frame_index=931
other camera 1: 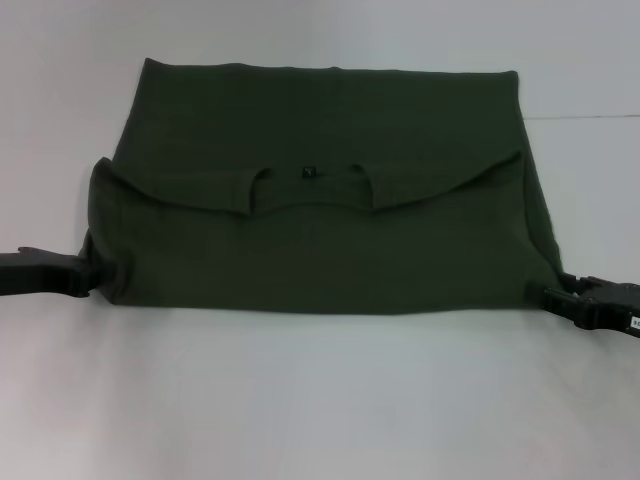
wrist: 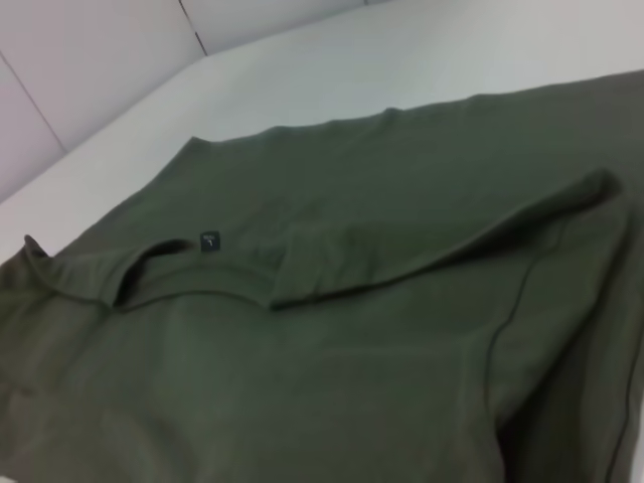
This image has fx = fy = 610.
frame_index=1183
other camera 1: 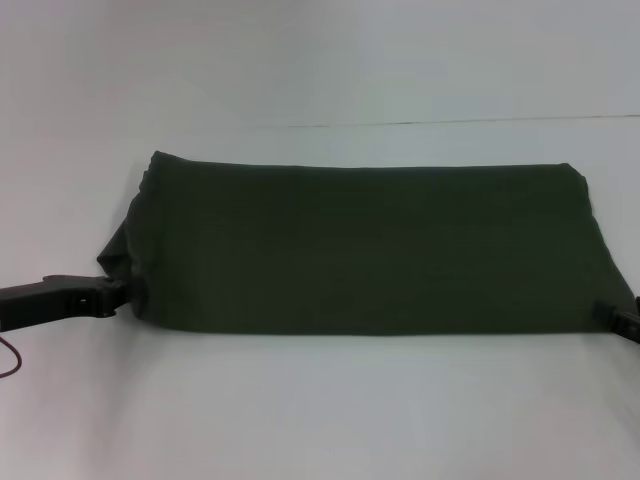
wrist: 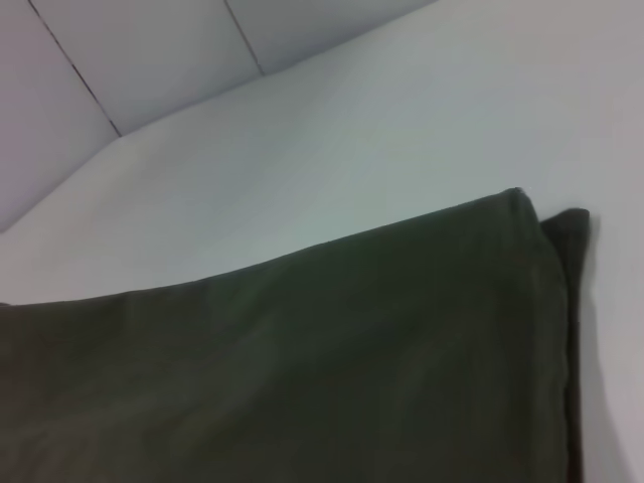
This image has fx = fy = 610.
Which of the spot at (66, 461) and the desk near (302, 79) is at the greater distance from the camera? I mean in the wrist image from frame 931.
the desk near (302, 79)
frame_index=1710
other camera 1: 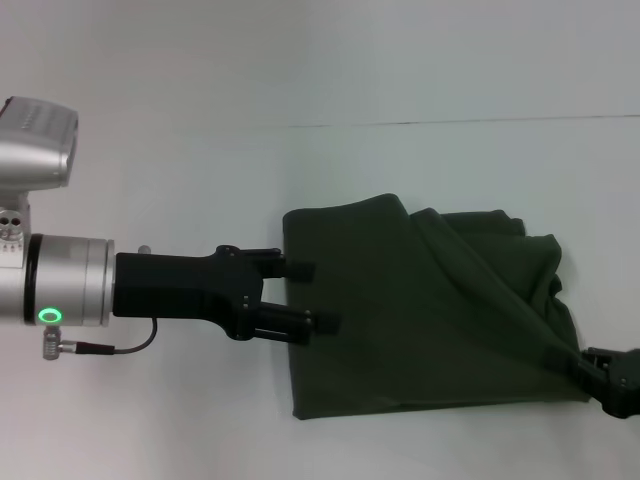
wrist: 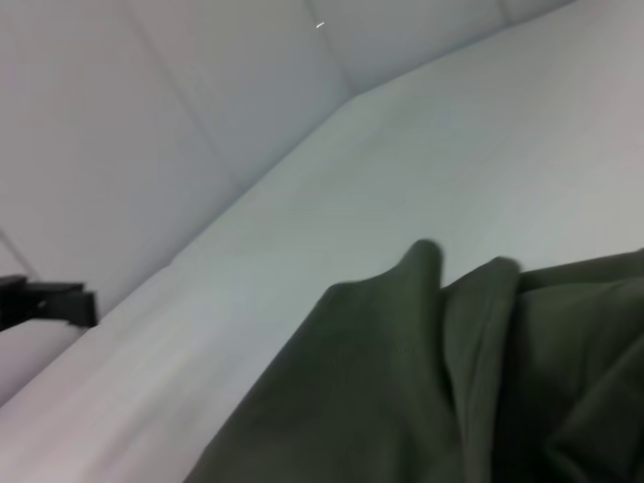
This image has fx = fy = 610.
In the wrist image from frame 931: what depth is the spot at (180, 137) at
80.5 centimetres
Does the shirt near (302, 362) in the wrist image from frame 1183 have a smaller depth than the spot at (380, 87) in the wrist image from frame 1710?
yes
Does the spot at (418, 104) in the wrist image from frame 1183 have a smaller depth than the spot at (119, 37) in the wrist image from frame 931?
yes
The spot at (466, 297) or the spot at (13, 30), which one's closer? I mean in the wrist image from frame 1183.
the spot at (466, 297)
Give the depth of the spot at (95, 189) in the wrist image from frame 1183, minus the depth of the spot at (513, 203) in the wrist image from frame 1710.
48.2 centimetres
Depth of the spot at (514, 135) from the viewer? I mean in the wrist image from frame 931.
44.2 centimetres
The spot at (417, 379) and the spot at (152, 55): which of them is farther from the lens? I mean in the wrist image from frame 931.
the spot at (152, 55)
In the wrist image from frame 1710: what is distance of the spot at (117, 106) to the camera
97.6 centimetres
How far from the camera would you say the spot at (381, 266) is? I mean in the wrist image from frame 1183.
38.0 centimetres
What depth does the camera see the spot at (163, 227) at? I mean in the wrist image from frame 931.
56.1 centimetres
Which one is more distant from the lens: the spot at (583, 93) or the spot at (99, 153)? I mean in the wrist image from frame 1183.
the spot at (99, 153)
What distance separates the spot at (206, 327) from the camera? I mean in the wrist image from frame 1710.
64.8 centimetres
